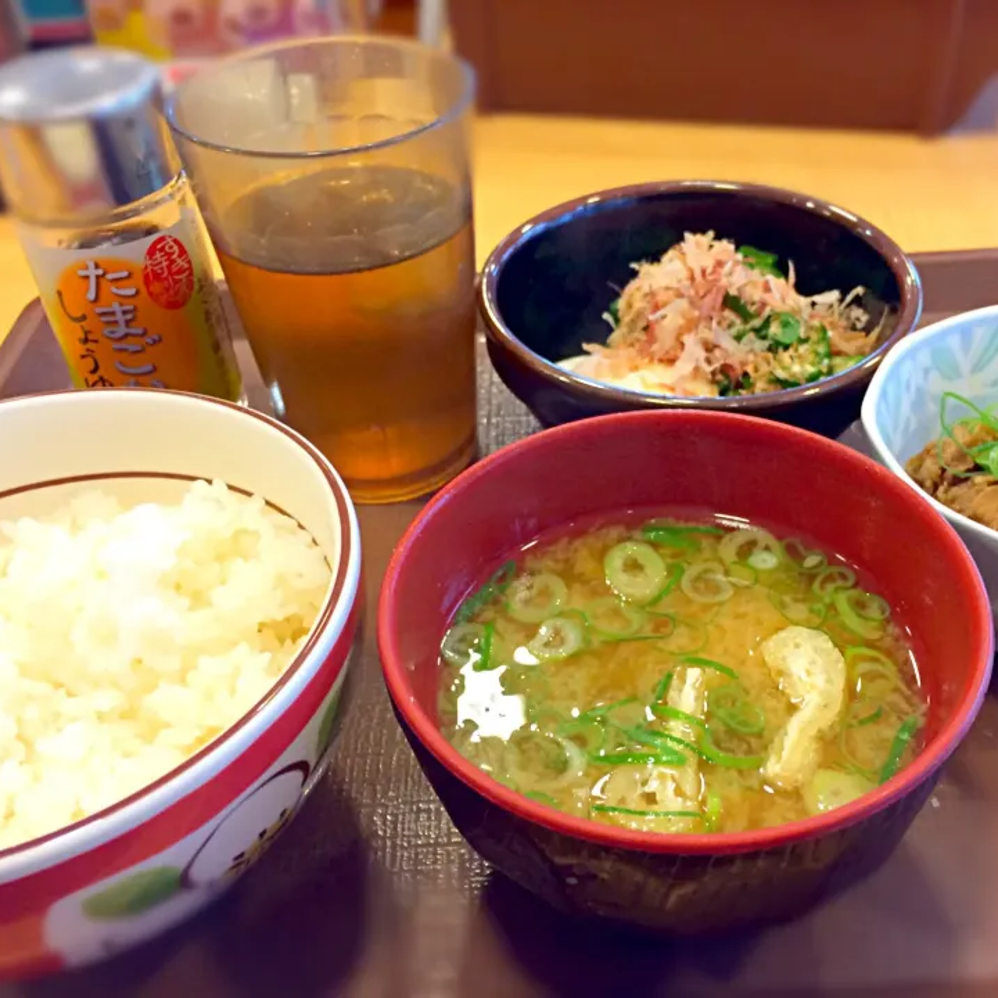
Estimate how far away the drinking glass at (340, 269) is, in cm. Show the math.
Edge pixels: (349, 34), (357, 503)
Physical span ≈ 12.4 cm
Apparent span = √((357 - 349)² + (503 - 34)²) = 469 px
Focal length ≈ 1110 px
Distance from the camera = focal length · physical span / apparent span = 1110 · 12.4 / 469 = 29.3 cm
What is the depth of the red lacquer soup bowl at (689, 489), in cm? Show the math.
Edge pixels: (380, 662), (991, 662)
Physical span ≈ 12.5 cm
Apparent span = 991 - 380 = 611 px
Distance from the camera = focal length · physical span / apparent span = 1110 · 12.5 / 611 = 22.7 cm
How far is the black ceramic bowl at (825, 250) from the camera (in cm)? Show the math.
Edge pixels: (480, 297), (921, 314)
Physical span ≈ 13.4 cm
Apparent span = √((921 - 480)² + (314 - 297)²) = 441 px
Distance from the camera = focal length · physical span / apparent span = 1110 · 13.4 / 441 = 33.7 cm
